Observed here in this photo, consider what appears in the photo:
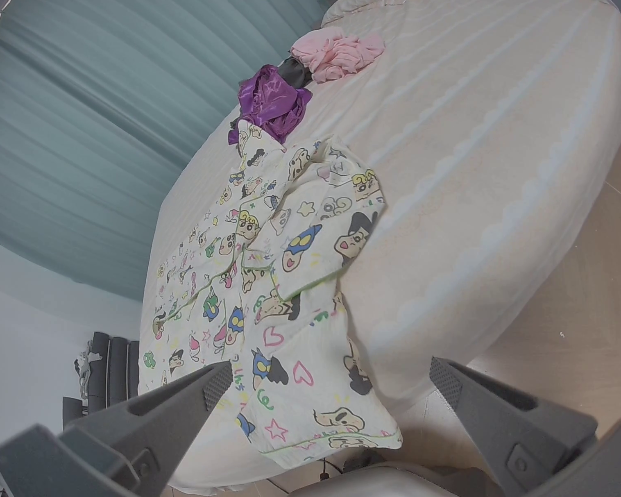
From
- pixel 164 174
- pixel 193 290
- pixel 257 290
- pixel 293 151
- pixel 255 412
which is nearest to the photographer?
pixel 255 412

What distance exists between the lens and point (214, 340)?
270 millimetres

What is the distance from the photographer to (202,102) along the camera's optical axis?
1.214 metres

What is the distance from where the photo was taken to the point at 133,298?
187.5cm

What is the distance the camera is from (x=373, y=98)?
0.284 m

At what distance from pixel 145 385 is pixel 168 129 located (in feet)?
5.031

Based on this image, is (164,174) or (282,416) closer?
(282,416)

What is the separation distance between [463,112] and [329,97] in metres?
0.288

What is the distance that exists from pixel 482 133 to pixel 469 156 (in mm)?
35

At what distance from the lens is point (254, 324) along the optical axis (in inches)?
8.04

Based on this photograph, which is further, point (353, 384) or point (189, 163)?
point (189, 163)

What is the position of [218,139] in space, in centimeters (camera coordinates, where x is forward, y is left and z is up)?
(87.4, 42.1, 49.6)

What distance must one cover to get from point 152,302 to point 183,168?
4.118 ft

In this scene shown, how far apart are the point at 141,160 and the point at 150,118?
311 millimetres

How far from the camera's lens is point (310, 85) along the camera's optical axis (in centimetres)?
48.4

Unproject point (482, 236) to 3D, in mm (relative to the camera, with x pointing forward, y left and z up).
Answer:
(131, -130, 10)

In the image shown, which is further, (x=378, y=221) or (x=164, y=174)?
(x=164, y=174)

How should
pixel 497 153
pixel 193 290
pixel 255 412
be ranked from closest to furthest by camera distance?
pixel 497 153
pixel 255 412
pixel 193 290

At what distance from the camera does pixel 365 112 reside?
0.923 feet

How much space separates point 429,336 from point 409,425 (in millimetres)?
503

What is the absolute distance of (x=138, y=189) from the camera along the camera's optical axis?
136.6 cm

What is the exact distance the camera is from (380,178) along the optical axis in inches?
8.35

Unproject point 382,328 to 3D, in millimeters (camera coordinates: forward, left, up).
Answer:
(153, -56, -63)
